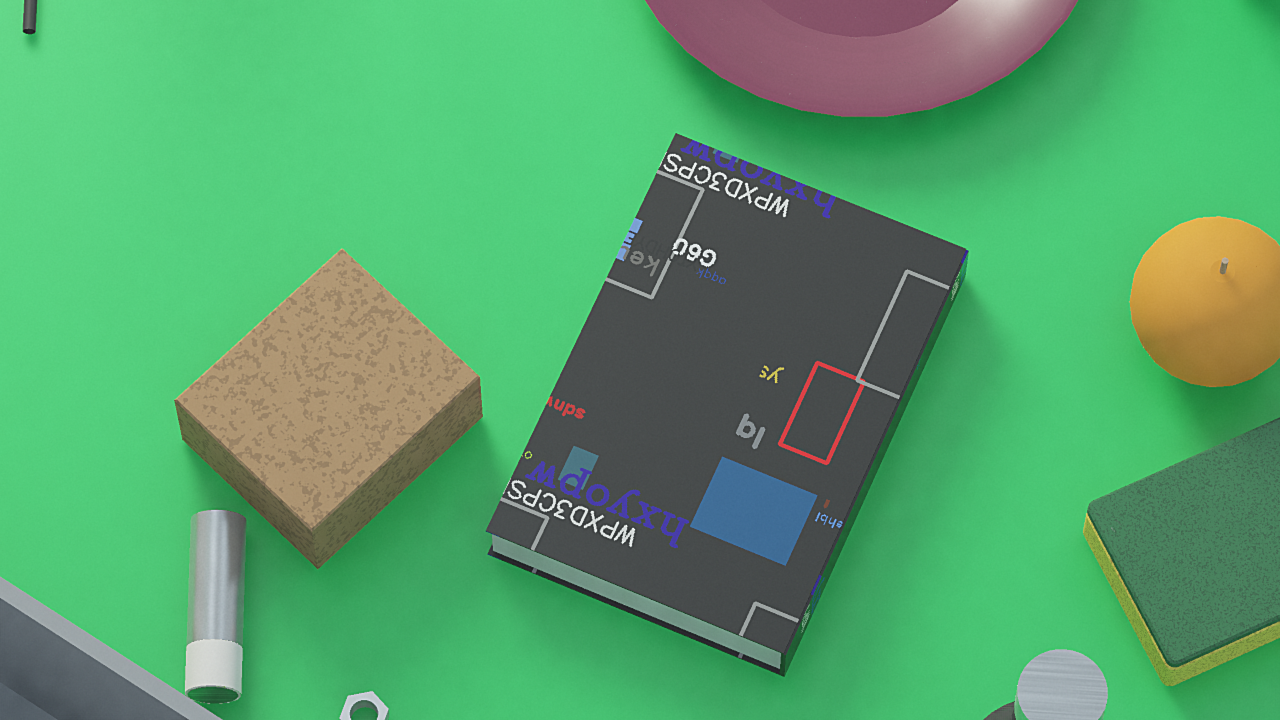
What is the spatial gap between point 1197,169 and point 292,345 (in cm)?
36.1

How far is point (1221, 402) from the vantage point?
2190mm

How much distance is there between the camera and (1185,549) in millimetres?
2137

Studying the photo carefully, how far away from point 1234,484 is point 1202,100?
17.3 cm

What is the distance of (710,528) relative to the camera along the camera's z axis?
2143 mm

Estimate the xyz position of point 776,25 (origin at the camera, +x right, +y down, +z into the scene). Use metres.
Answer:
(0.053, -0.131, 2.242)

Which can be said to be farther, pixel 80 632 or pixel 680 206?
pixel 680 206

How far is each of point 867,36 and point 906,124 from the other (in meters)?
0.039

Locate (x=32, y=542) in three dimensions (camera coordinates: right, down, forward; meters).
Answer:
(-0.229, 0.069, 2.169)

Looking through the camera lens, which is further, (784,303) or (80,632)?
(784,303)

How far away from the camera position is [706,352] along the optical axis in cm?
216.9

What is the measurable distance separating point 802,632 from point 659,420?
3.79 inches

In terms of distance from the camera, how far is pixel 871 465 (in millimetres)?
2153

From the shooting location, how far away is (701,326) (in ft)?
7.131

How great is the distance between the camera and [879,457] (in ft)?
7.111

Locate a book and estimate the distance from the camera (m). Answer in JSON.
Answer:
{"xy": [728, 404], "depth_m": 2.161}

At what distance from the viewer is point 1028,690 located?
190.3 centimetres
